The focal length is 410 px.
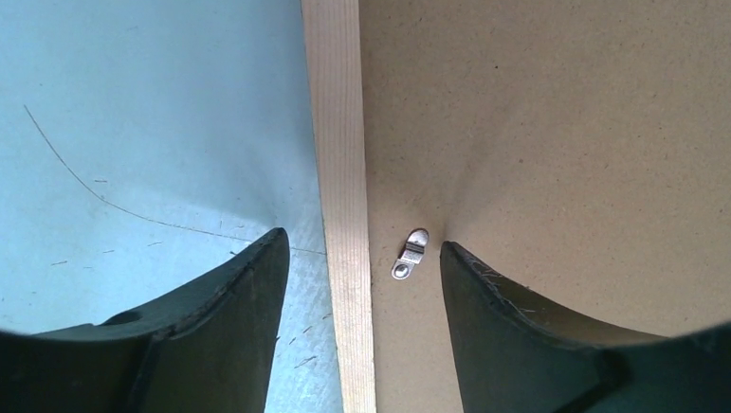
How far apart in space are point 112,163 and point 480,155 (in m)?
0.13

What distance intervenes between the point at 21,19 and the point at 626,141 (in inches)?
7.96

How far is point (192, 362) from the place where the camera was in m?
0.07

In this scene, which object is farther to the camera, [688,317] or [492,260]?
[688,317]

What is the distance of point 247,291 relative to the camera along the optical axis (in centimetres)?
10.2

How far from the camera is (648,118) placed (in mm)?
151

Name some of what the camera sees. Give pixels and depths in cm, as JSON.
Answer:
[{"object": "small metal clip", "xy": [412, 256], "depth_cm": 16.2}]

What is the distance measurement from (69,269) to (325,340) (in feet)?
0.34

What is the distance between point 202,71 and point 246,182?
39 mm

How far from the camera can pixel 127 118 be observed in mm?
129

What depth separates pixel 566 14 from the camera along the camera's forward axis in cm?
13.0

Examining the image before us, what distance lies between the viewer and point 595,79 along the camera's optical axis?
0.462 feet

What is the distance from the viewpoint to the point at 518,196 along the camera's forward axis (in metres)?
0.16

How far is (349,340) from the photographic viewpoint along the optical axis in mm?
175

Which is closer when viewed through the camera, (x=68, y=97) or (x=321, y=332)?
(x=68, y=97)

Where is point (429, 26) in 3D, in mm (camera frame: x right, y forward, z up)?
(20, 125, 56)

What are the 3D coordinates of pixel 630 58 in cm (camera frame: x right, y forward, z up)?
(9.1, 13.9, 5.1)

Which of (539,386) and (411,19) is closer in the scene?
(539,386)
